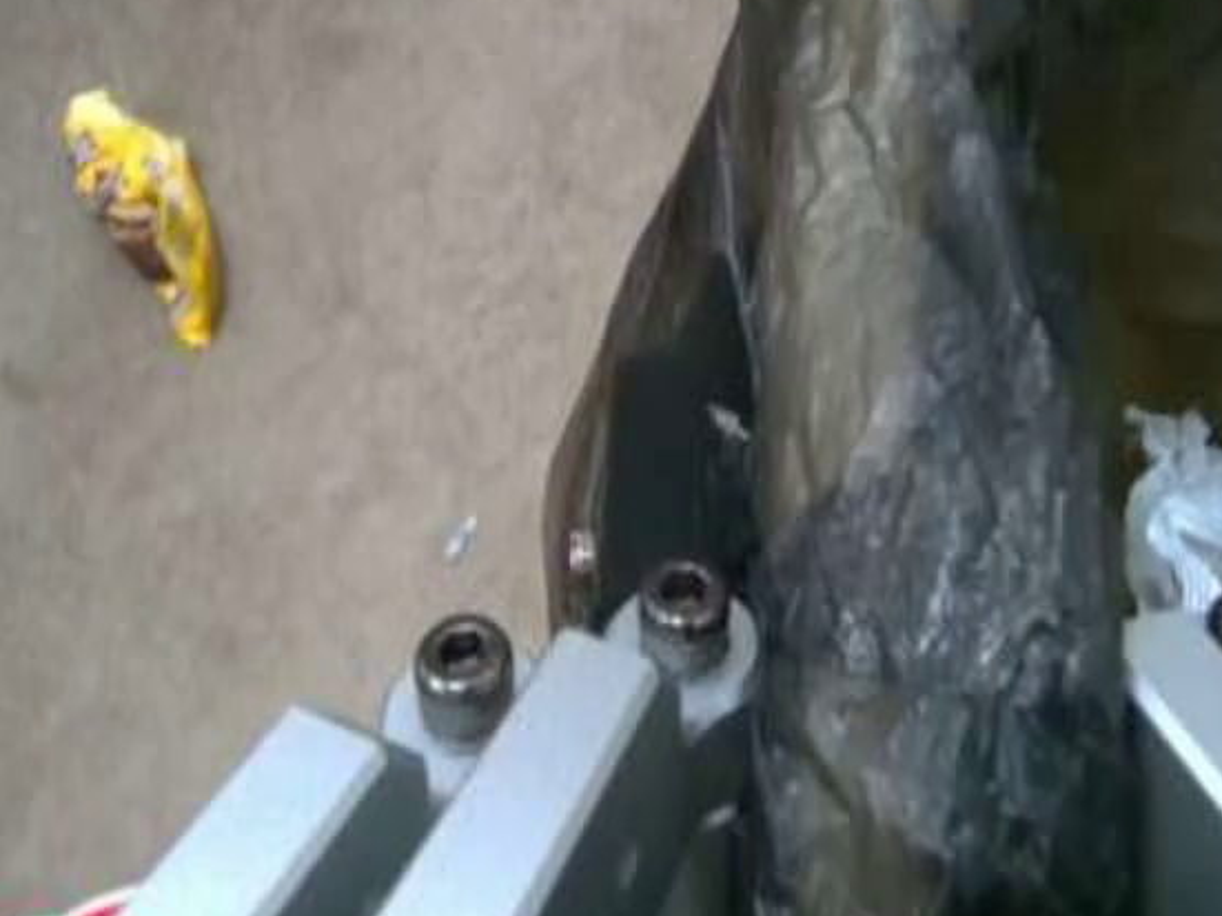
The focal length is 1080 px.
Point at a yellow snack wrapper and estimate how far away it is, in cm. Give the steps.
Location: (138, 180)
Opposite edges: (79, 93), (221, 297)
Size in pixels = √((221 - 79)² + (297 - 93)²) = 249 px
Actual size ≈ 17.1 cm
Distance = focal length × actual size / size in pixels = 1080 × 17.1 / 249 = 74.2 cm
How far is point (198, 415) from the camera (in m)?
0.68
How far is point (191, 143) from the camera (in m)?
0.81
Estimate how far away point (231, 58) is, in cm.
85.7
